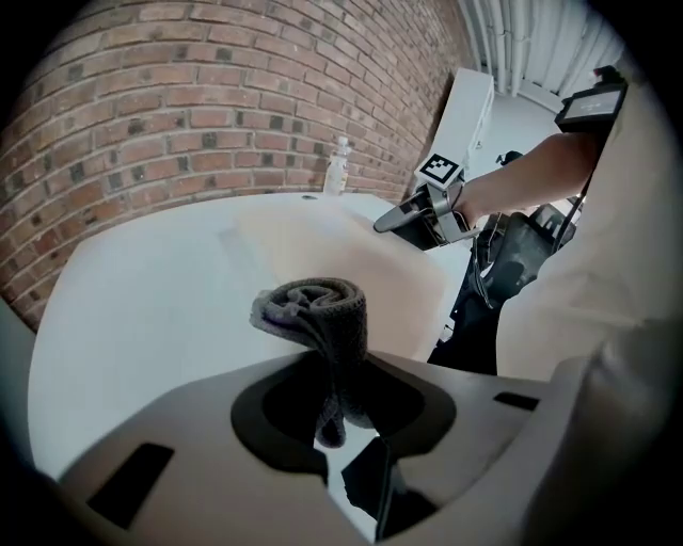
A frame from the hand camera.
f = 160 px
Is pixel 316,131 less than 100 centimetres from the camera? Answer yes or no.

yes

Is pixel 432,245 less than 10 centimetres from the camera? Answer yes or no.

no

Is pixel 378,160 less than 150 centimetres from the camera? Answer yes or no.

yes

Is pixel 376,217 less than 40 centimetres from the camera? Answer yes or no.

no

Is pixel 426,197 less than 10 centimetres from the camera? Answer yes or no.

no

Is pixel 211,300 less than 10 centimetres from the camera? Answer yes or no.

no

